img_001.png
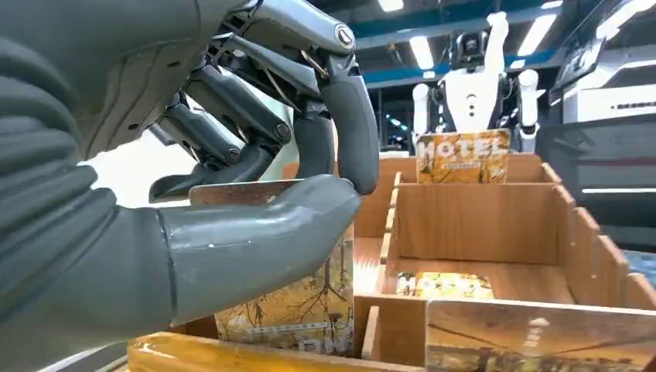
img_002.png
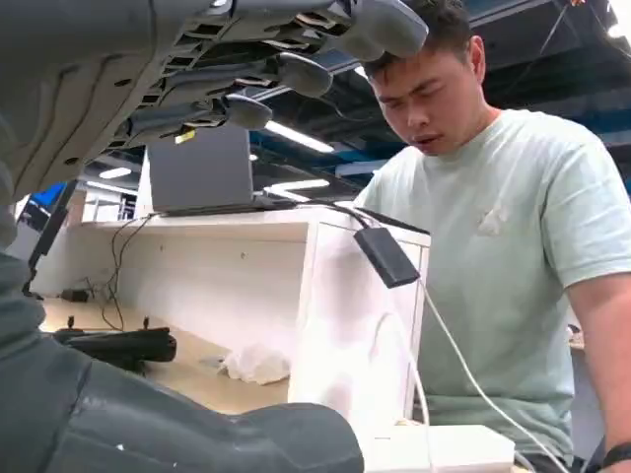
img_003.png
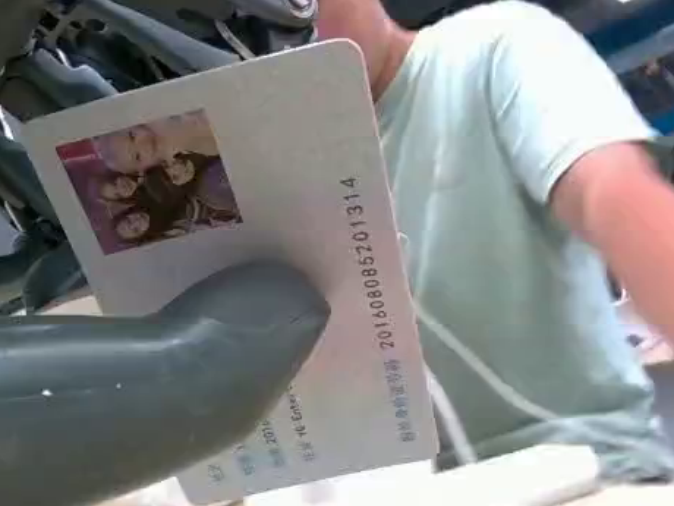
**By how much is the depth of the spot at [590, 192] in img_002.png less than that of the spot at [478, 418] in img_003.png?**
14.9 cm.

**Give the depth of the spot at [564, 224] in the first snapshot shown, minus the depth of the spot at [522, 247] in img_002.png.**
-43.8 cm.

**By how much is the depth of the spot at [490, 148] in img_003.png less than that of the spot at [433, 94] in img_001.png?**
139.0 cm.

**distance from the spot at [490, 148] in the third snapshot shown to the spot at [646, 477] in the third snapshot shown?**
36.2 cm.

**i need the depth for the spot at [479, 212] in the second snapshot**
64.6 cm.

